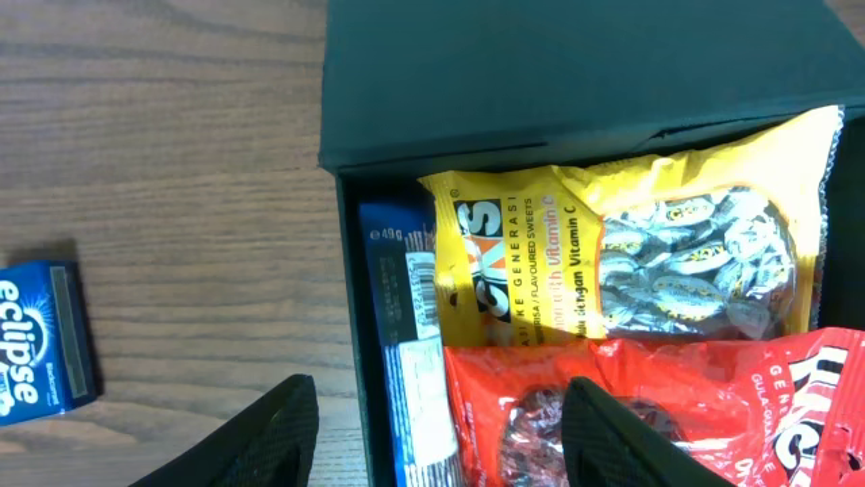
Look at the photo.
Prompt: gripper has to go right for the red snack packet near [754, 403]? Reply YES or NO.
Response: YES

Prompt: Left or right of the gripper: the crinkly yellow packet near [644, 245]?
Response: right

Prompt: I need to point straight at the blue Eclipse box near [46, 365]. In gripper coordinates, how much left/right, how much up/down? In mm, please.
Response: left: 191 mm, down: 75 mm

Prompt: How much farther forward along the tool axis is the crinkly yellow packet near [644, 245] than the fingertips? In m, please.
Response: 0.086 m

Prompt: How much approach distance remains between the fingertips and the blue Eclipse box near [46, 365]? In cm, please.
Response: 9.4 cm

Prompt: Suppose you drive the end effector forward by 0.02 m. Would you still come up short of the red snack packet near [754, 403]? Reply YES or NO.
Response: YES

